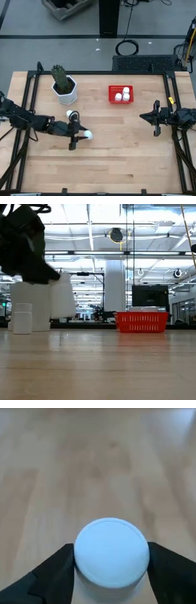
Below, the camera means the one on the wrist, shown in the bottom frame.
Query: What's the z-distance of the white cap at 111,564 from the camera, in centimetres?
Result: Roughly 9.2 centimetres.
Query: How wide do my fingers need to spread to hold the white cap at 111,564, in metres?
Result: Close to 0.033 metres.
